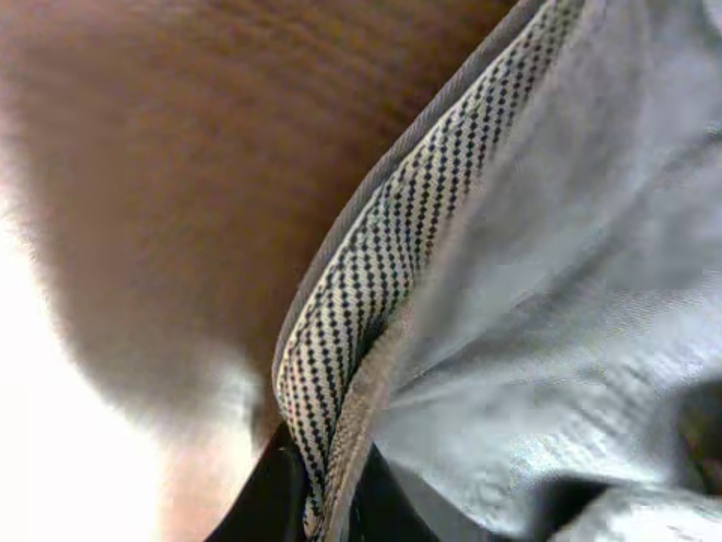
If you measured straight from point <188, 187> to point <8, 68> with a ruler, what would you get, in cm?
3.1 centimeters

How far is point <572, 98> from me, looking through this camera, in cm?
8.9 centimeters

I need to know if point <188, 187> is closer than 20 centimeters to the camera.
yep

